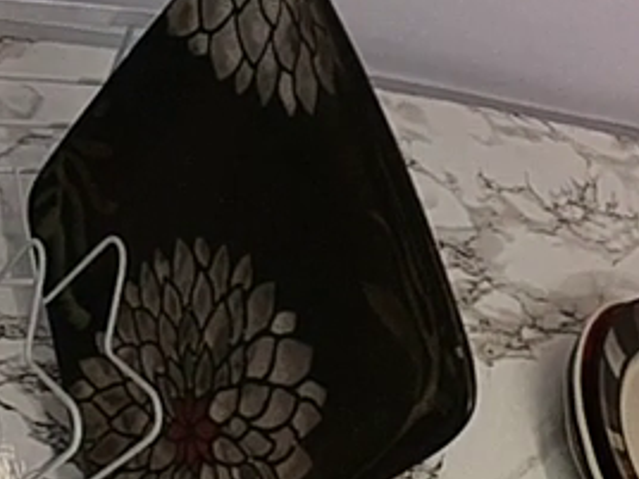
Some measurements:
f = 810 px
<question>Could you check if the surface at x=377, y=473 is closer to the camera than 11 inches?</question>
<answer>Yes.</answer>
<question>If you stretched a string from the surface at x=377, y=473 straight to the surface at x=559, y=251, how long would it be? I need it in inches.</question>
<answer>17</answer>
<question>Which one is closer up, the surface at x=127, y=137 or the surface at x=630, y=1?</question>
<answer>surface at x=127, y=137</answer>
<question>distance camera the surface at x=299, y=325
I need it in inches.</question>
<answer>9</answer>
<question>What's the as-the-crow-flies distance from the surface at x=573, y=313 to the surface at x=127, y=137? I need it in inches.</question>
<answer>15</answer>
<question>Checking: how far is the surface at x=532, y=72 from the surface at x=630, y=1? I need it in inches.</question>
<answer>4</answer>
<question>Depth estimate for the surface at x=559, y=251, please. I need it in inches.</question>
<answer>24</answer>
